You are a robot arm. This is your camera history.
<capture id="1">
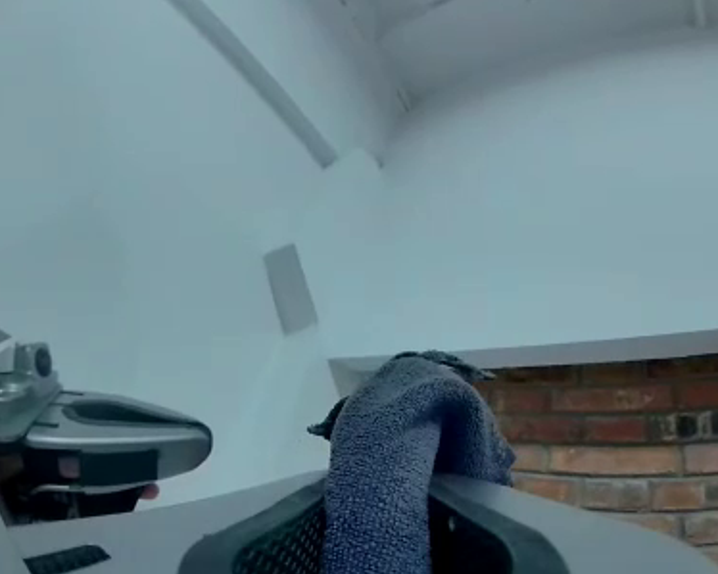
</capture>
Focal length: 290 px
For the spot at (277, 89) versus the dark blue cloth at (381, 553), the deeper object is the spot at (277, 89).
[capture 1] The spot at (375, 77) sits sixty-six inches from the camera.
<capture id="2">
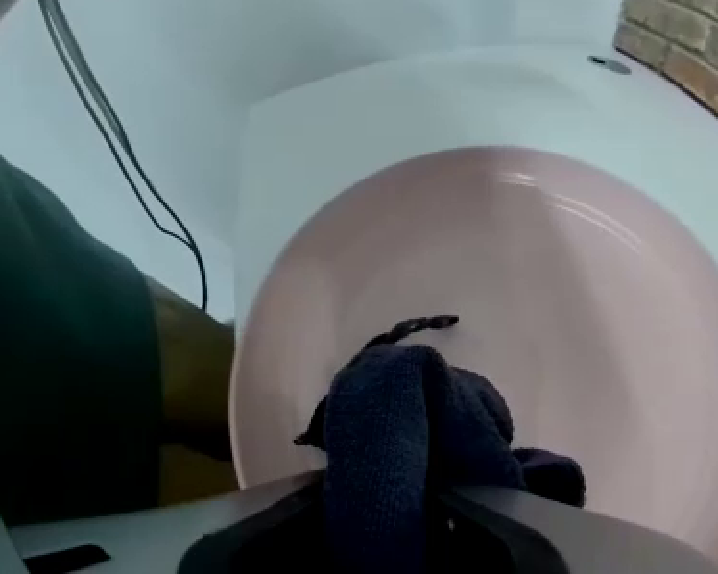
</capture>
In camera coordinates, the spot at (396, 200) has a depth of seven inches.
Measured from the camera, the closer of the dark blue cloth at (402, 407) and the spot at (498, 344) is the dark blue cloth at (402, 407).
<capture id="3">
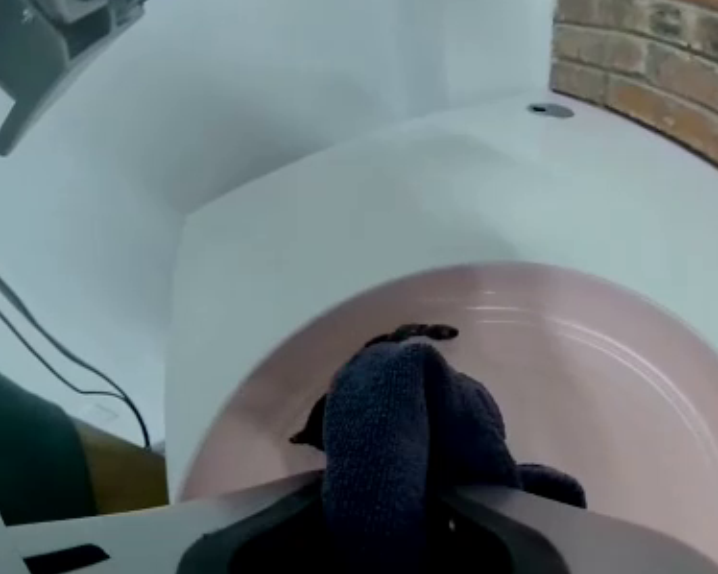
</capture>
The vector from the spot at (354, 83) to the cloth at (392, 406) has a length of sixteen inches.
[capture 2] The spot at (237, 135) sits eighteen inches from the camera.
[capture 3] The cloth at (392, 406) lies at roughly three inches from the camera.
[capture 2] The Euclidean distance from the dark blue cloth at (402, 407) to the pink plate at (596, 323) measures five inches.
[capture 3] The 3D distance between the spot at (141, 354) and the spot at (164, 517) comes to twenty-five inches.
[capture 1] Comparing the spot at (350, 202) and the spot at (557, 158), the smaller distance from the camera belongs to the spot at (557, 158).
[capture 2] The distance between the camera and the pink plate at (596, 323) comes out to five inches.
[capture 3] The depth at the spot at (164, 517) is two inches.
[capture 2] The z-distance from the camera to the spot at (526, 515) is two inches.
